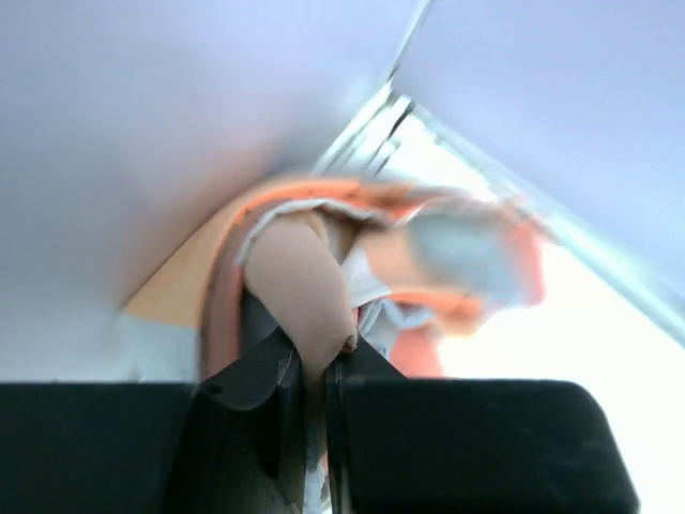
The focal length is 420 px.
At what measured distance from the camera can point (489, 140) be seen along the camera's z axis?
1.182 ft

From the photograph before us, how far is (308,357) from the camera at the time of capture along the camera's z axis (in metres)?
0.094

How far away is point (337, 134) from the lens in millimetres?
327

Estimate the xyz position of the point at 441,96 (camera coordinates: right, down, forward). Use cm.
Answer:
(8.8, -14.2, 35.5)

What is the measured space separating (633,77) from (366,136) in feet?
0.603

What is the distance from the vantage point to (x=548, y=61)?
0.269 m

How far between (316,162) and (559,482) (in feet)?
1.030

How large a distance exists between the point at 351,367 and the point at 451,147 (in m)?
0.313

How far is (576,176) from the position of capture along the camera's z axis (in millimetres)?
334

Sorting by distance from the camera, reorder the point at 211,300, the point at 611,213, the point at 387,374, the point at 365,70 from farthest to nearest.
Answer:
the point at 611,213
the point at 365,70
the point at 211,300
the point at 387,374

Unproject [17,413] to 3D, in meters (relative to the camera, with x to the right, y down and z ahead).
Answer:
(-0.025, 0.012, 0.033)

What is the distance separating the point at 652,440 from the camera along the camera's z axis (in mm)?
332

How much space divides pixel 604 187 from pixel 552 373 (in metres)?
0.151

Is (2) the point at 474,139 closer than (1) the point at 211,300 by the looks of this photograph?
No

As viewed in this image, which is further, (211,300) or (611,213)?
(611,213)

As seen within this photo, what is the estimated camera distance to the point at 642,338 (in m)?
0.347

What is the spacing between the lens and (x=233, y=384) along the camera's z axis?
0.248 ft

